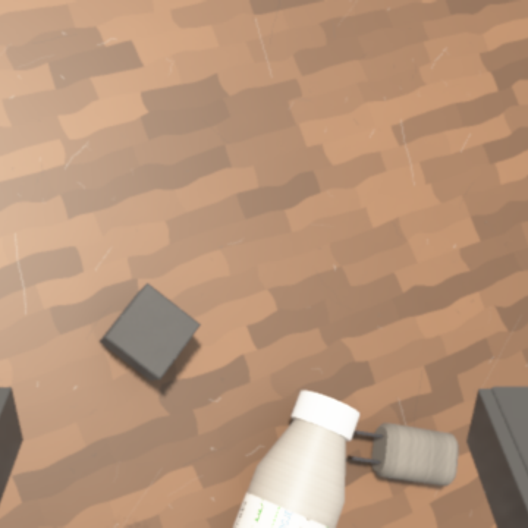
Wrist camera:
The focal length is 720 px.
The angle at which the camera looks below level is 70°.
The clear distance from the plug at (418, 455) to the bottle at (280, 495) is 0.007 meters.
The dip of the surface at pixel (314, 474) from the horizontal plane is 20°.
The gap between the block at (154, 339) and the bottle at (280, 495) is 0.060 meters.
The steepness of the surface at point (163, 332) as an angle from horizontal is 0°.
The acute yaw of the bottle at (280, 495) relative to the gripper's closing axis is 67°.
